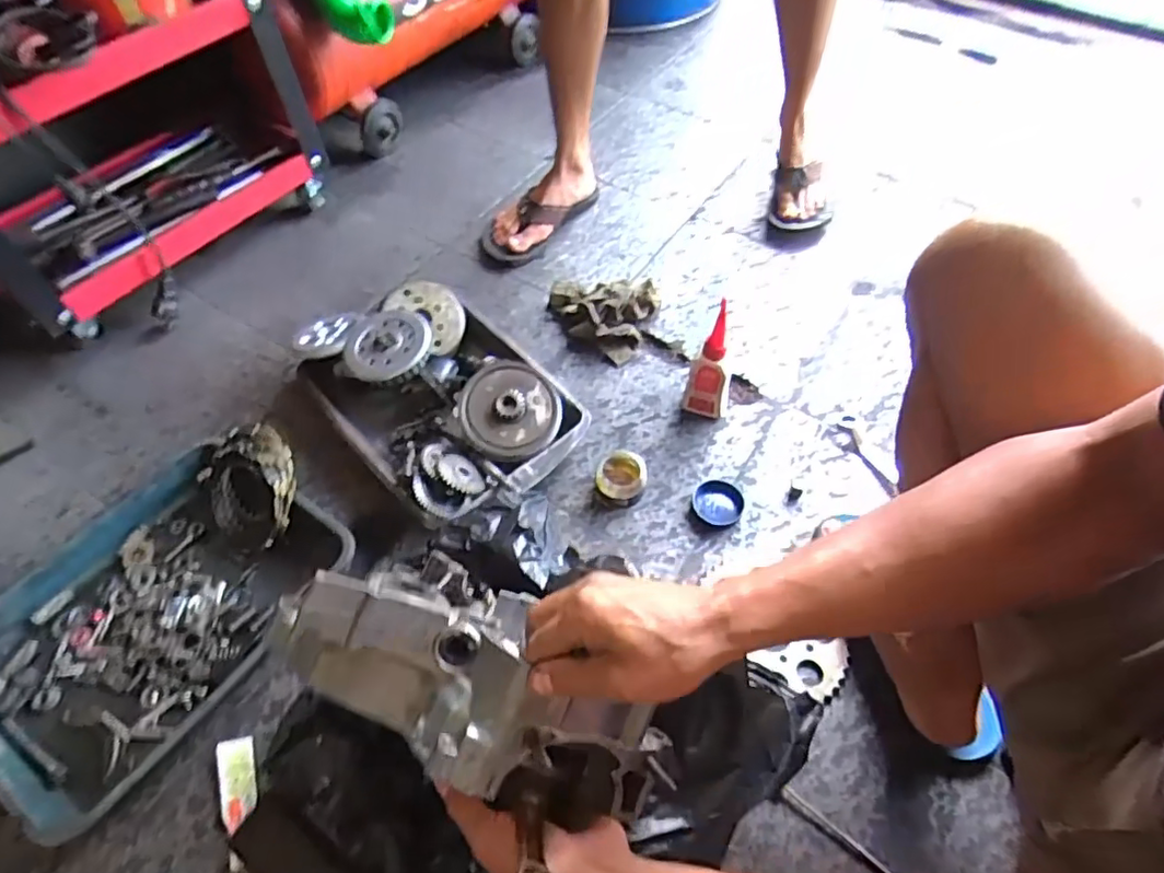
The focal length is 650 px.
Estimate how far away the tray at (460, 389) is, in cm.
83.3
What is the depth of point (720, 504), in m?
0.776
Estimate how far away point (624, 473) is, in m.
0.780
